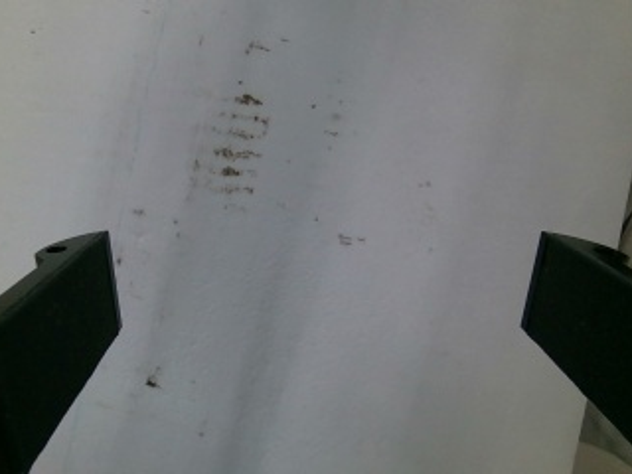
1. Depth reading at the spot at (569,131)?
about 27.4 centimetres
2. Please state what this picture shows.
The picture shows a pale, marked surface viewed between two dark gripper fingers, with no distinct object lying between them.
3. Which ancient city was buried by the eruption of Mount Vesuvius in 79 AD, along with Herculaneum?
The city of Pompeii was buried by that eruption.
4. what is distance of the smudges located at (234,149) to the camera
about 25.9 centimetres
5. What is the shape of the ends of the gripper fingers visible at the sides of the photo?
The gripper fingers have angular, wedge-like ends with flat faces.
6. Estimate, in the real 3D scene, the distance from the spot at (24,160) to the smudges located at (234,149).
about 12.9 centimetres
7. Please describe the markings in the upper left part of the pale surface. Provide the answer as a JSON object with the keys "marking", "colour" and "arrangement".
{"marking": "smudges", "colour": "brown", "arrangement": "short, roughly parallel horizontal streaks stacked in a column"}
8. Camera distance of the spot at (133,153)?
about 25.4 centimetres
